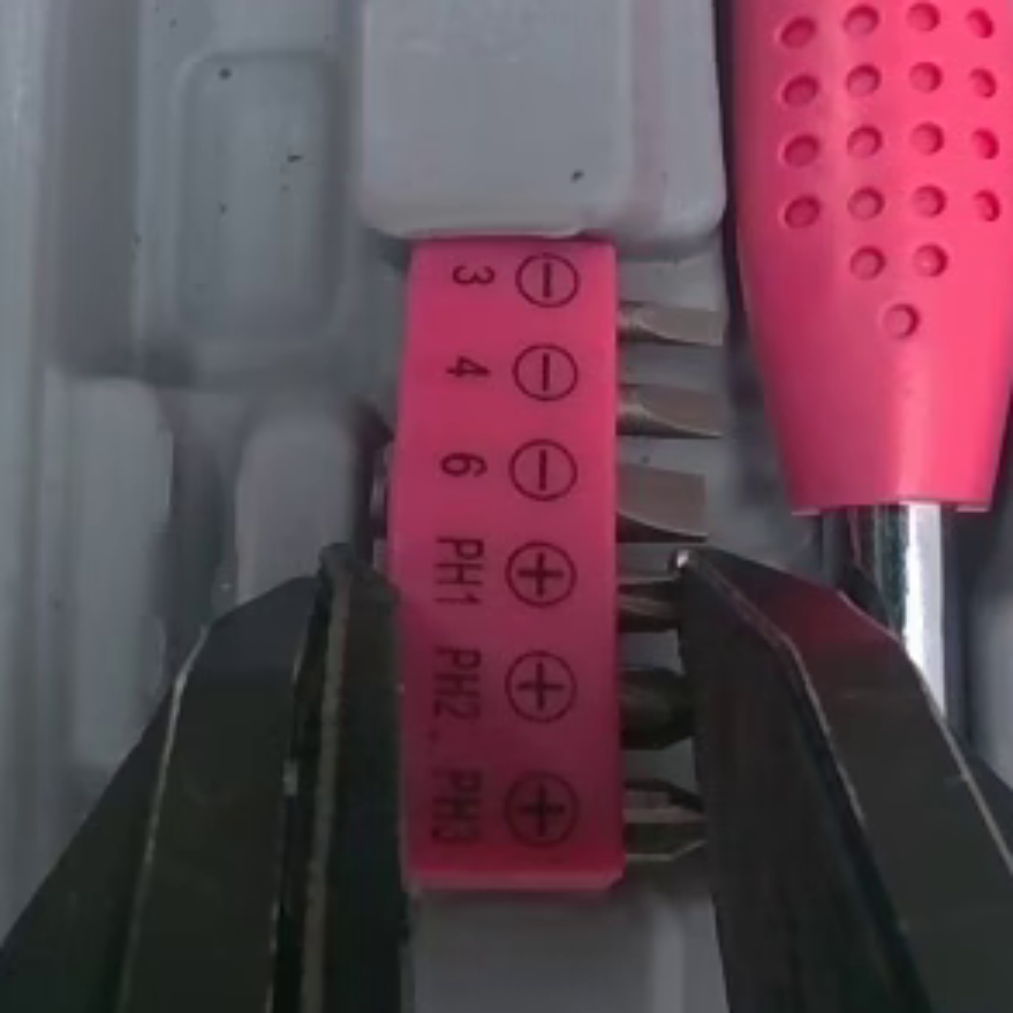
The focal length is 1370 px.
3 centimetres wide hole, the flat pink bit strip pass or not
Yes
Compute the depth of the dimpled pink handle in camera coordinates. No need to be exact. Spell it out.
Ten centimetres
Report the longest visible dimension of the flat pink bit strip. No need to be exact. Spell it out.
Five centimetres
